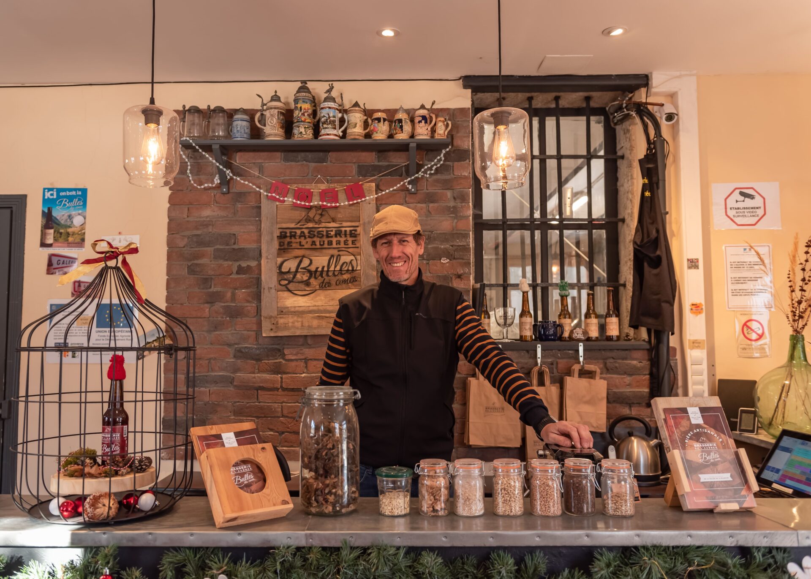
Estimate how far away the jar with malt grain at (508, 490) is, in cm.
135.4
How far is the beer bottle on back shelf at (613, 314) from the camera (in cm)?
326.6
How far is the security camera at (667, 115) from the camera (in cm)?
321.5
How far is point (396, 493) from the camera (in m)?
1.354
